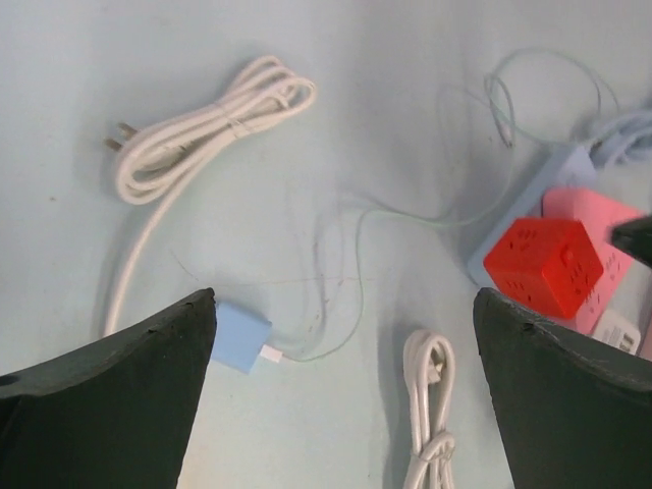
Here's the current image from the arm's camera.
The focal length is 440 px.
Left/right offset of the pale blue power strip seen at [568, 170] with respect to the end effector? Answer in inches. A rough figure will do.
8 in to the right
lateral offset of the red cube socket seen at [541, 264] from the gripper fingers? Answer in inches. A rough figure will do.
6 in to the right
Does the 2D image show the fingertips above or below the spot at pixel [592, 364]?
above
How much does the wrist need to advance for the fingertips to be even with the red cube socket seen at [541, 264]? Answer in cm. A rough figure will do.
approximately 12 cm
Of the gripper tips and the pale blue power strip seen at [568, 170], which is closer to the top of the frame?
the pale blue power strip seen at [568, 170]
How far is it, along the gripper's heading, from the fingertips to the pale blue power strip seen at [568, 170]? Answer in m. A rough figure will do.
approximately 0.24 m
